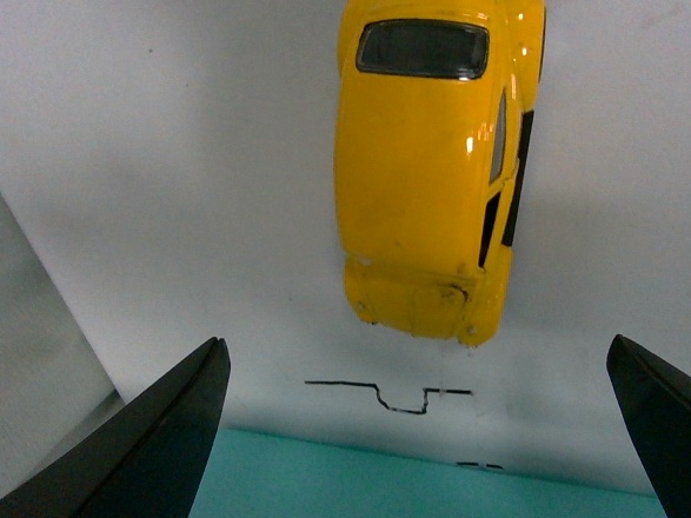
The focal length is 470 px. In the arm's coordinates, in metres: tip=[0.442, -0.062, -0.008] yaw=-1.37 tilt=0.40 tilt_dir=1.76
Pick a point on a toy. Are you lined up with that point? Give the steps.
Toy: pixel (433, 153)
Going straight down, the gripper lands at: (433, 294)
Offset right in the picture ~ -0.001 m
Offset up in the picture ~ 0.039 m
Picture right, in the arm's axes = (cos(yaw), sin(yaw)) = (cos(-1.37), sin(-1.37)) = (0.199, -0.980)
Picture up, in the arm's axes = (-sin(yaw), cos(yaw)) = (0.980, 0.199)
Move = offset right * picture right + offset up * picture up = -0.001 * (0.199, -0.980) + 0.039 * (0.980, 0.199) = (0.038, 0.009) m
New position = tip + move = (0.442, -0.062) + (0.038, 0.009) = (0.480, -0.053) m
Distance to move = sqrt(0.038**2 + 0.009**2) = 0.039 m
Lined up (within 0.02 m)? 0.039 >= 0.02, so no
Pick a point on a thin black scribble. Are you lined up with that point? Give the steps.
Thin black scribble: pixel (379, 398)
Going straight down, the gripper lands at: (433, 294)
Offset right in the picture ~ -0.024 m
Offset up in the picture ~ -0.085 m
Picture right, in the arm's axes = (cos(yaw), sin(yaw)) = (cos(-1.37), sin(-1.37)) = (0.199, -0.980)
Picture up, in the arm's axes = (-sin(yaw), cos(yaw)) = (0.980, 0.199)
Move = offset right * picture right + offset up * picture up = -0.024 * (0.199, -0.980) + (-0.085) * (0.980, 0.199) = (-0.088, 0.007) m
New position = tip + move = (0.442, -0.062) + (-0.088, 0.007) = (0.354, -0.055) m
Distance to move = sqrt((-0.088)**2 + 0.007**2) = 0.088 m
Lined up (within 0.02 m)? 0.088 >= 0.02, so no
